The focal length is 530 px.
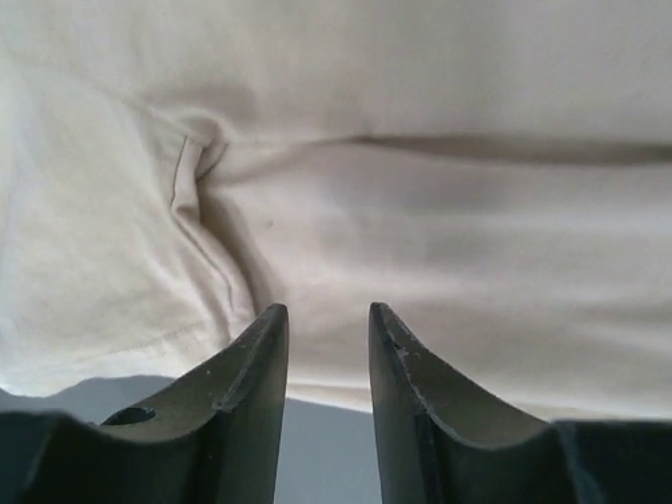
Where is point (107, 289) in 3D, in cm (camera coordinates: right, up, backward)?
(-9.5, -1.5, -21.8)

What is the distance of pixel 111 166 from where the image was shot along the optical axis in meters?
0.192

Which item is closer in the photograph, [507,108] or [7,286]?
[507,108]

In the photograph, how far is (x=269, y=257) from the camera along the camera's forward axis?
0.190 m

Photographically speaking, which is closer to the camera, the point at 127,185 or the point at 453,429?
the point at 453,429

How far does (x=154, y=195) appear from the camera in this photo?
189 millimetres

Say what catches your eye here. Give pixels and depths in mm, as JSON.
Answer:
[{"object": "cloth", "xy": [448, 116], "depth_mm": 138}]

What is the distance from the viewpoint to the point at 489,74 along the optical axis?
0.420 ft

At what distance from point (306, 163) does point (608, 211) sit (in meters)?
0.086

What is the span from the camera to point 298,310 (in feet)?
0.655

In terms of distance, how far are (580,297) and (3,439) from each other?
15.1 centimetres

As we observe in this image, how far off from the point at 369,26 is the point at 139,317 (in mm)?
151

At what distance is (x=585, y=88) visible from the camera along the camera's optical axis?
0.400 feet

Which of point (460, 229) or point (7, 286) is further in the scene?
point (7, 286)

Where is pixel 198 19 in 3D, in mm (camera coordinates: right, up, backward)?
(-39, 66, -148)

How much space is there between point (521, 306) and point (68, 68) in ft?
0.552

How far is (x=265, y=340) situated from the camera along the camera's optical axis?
0.365ft

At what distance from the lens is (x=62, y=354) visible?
0.236 m
